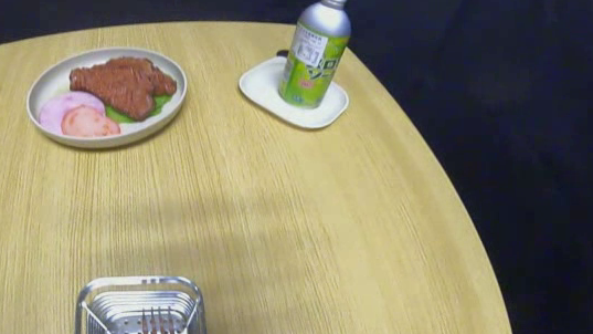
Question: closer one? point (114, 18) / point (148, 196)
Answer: Point (148, 196).

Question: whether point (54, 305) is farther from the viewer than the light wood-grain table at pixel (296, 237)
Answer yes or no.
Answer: No.

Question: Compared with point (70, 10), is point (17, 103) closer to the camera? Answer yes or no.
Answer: Yes.

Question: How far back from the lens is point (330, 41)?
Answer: 40.4 centimetres.

